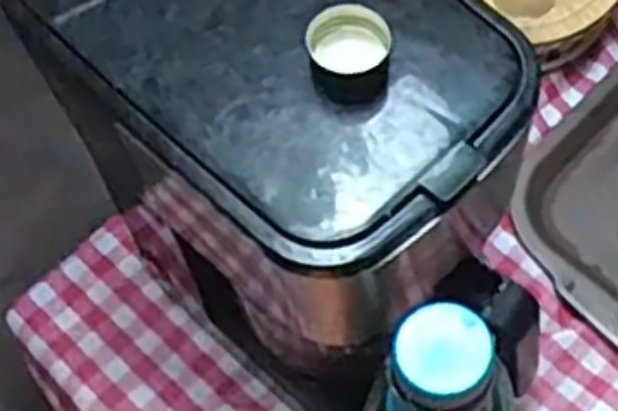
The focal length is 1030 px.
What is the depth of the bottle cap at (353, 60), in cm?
37.9
